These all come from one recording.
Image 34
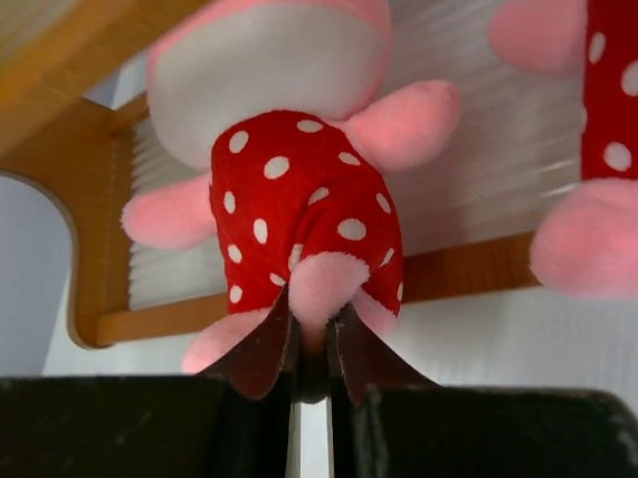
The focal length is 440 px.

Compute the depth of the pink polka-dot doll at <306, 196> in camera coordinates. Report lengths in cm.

I'd estimate 13 cm.

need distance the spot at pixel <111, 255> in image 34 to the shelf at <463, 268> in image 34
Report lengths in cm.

Somewhere around 27 cm.

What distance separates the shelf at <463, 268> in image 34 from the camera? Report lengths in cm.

Around 17 cm.

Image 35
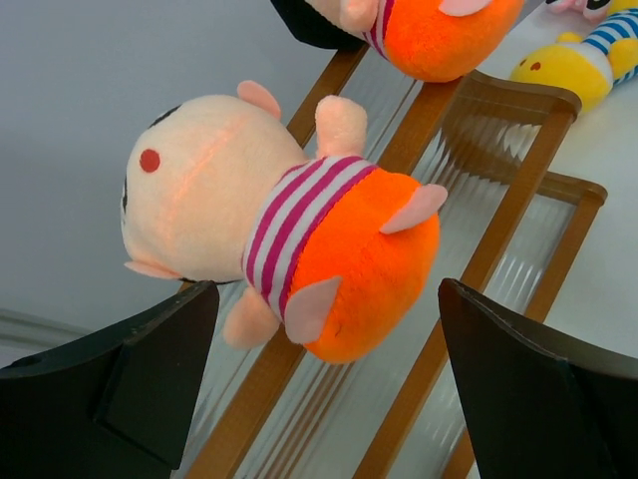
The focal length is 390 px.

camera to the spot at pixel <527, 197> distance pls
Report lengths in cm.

About 33 cm.

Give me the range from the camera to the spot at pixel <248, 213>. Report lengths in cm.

Depth: 17 cm.

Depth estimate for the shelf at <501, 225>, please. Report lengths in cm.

Roughly 33 cm.

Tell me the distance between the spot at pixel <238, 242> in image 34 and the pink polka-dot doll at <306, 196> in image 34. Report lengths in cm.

I get 3 cm.

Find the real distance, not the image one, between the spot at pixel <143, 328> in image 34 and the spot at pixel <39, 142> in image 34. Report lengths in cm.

15 cm or so.

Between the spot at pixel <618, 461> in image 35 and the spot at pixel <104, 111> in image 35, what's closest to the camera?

The nearer one is the spot at pixel <618, 461> in image 35.

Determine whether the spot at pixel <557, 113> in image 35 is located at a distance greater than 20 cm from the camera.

yes

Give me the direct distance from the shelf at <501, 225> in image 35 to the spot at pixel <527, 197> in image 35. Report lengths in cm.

Somewhere around 3 cm.

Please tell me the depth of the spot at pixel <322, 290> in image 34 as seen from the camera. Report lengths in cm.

It's roughly 12 cm from the lens.

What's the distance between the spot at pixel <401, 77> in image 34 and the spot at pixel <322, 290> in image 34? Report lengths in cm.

Best guess: 15 cm.

